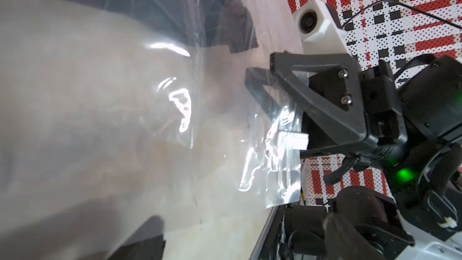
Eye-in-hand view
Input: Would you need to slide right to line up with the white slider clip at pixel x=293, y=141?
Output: yes
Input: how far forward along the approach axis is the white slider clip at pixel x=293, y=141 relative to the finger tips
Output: around 6.3 cm
